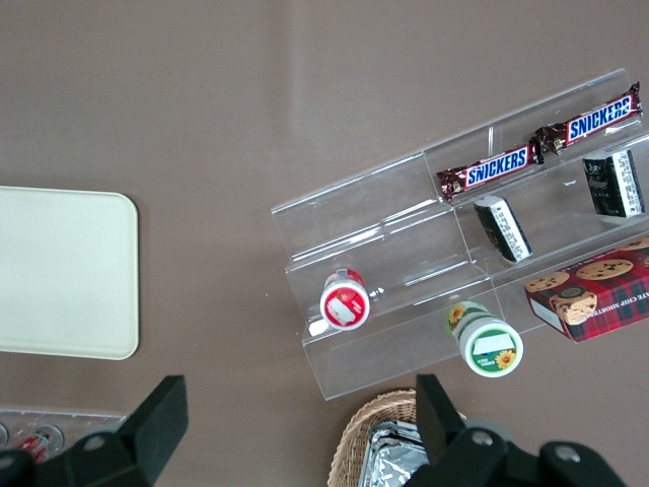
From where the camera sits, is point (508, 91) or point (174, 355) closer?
point (508, 91)

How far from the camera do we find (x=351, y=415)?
62.1 cm

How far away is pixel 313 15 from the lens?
540 millimetres

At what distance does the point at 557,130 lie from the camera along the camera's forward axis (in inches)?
18.61

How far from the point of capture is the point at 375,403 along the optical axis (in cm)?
58.4

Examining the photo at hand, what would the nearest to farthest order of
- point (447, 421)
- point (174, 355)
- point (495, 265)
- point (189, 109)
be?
point (447, 421) < point (495, 265) < point (189, 109) < point (174, 355)

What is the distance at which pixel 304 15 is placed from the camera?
0.54m

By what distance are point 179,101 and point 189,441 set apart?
51.9cm

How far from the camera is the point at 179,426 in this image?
13.7 cm

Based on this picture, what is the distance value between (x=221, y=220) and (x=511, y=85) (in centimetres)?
44.4

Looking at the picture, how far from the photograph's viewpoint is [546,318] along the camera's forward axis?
39.8cm

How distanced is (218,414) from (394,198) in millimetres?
430

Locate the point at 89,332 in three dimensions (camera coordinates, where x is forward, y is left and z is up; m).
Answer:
(0.623, 0.370, -0.141)

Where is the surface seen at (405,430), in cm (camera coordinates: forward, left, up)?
(55.1, -10.1, -26.0)

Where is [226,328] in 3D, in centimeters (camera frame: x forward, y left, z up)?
(61.0, 15.8, -13.3)

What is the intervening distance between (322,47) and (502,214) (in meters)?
0.32

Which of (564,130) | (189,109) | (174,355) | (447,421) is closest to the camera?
(447,421)

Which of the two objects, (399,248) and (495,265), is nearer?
(495,265)

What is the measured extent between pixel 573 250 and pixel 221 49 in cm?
54.0

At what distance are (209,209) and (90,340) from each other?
0.28 meters

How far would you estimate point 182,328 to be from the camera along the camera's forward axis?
2.012 ft

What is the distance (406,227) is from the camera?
0.57 m
